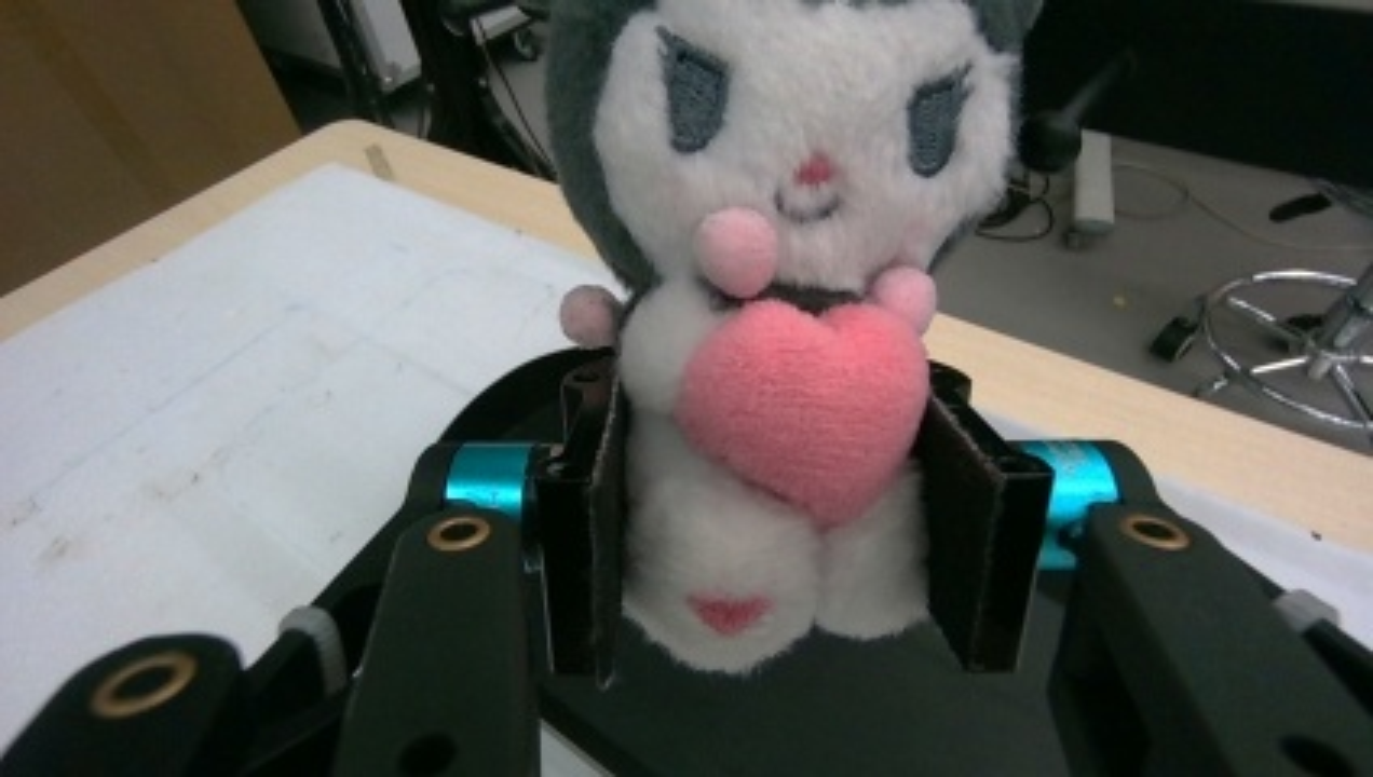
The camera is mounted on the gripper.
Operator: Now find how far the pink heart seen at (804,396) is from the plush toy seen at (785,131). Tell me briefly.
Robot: Straight-line distance, the plush toy seen at (785,131) to the pink heart seen at (804,396): 2.8 cm.
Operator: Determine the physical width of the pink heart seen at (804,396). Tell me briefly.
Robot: The physical width of the pink heart seen at (804,396) comes out to 2.7 cm.
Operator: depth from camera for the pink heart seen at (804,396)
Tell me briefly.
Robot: The camera sees the pink heart seen at (804,396) at a depth of 7.6 cm.
